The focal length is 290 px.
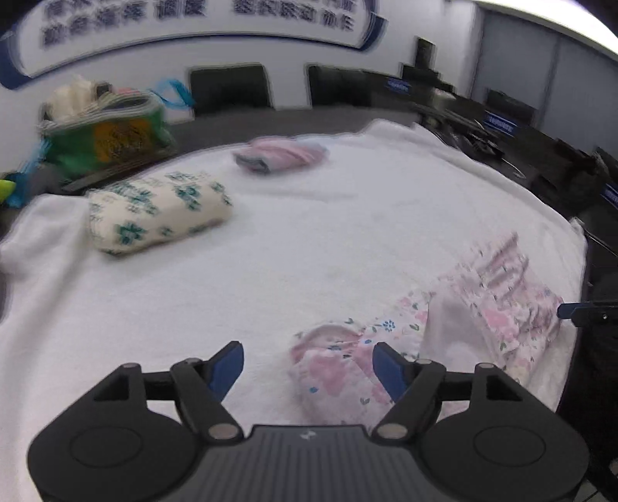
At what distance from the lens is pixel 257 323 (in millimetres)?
241

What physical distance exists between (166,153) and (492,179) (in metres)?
0.80

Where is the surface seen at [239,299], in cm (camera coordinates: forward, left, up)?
(25.8, 6.4, -1.8)

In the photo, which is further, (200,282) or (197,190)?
(197,190)

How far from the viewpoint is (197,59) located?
172.1 centimetres

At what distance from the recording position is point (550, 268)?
1.180 ft

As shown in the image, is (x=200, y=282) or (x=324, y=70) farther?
(x=324, y=70)

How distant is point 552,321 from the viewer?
0.24m

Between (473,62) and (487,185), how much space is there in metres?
3.94

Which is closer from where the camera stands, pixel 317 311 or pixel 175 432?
pixel 175 432

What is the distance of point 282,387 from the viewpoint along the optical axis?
7.85 inches

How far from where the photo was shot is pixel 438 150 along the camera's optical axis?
0.67 m

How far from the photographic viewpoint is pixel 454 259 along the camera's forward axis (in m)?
0.34

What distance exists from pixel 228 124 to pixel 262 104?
84.8 cm

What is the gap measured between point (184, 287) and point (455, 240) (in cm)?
35.4

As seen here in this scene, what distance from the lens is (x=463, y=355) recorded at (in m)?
0.19

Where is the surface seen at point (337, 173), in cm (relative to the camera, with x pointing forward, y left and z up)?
(48.9, -5.0, 18.9)

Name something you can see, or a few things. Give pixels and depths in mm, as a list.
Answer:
- white towel [309, 239]: 335 mm
